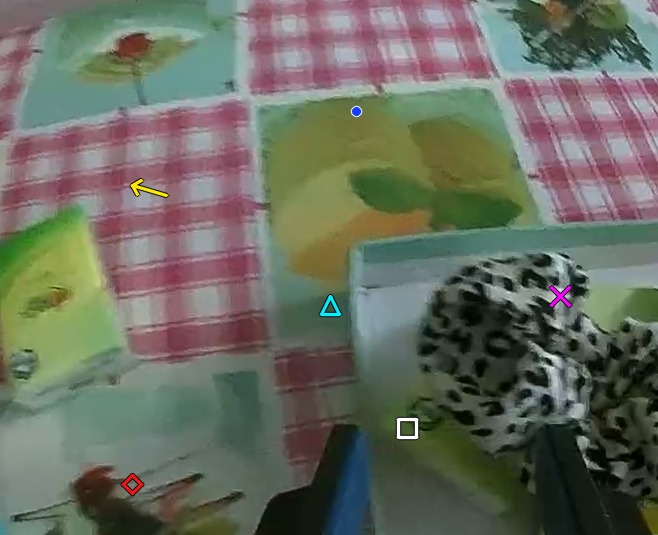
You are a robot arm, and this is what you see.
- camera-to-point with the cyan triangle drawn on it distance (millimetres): 223
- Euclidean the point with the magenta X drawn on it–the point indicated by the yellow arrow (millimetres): 184
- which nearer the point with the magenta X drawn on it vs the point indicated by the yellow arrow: point with the magenta X drawn on it
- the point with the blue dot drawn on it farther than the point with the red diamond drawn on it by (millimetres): 76
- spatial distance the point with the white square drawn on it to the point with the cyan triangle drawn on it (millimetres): 63
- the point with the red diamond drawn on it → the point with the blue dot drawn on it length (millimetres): 182
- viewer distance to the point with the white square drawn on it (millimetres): 175
